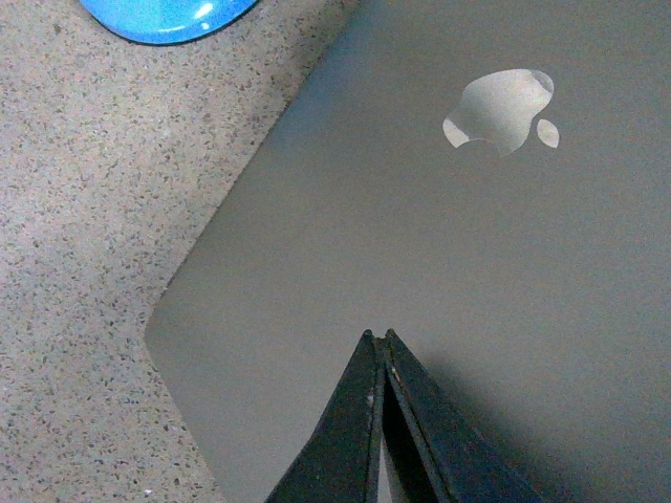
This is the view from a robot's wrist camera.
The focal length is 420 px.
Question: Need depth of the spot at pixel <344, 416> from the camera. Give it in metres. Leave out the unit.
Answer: 0.070

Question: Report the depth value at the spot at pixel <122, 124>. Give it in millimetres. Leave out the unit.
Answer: 226

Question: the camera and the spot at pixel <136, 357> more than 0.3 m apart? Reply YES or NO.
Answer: NO.

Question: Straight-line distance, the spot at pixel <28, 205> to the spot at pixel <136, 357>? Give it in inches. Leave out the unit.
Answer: 4.3

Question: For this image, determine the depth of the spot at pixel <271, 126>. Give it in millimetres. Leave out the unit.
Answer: 209

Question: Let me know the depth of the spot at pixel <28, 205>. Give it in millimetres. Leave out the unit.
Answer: 231

